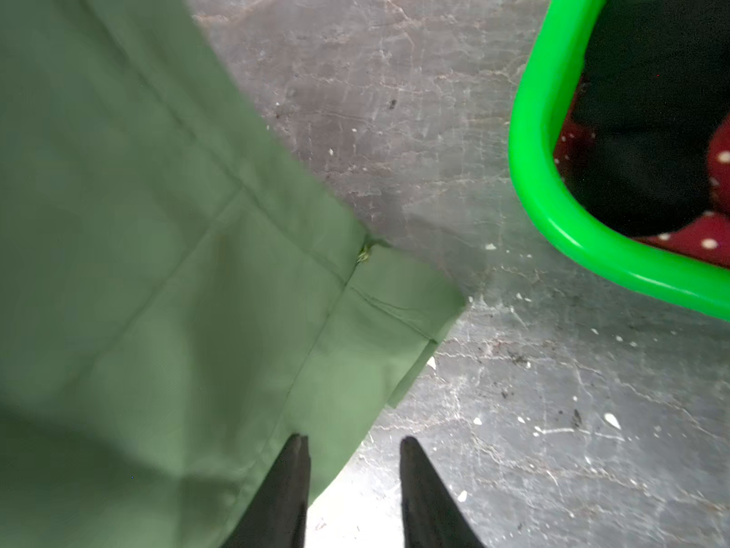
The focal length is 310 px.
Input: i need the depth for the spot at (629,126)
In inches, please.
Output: around 6.3 inches
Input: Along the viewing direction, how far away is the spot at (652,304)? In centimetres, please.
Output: around 19.8 centimetres
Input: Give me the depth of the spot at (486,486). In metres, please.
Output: around 0.200 metres
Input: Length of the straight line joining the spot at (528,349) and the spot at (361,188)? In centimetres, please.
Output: around 16.8 centimetres
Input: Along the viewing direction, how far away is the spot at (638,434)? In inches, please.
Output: around 7.4 inches
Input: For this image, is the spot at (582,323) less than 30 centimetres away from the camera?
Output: yes
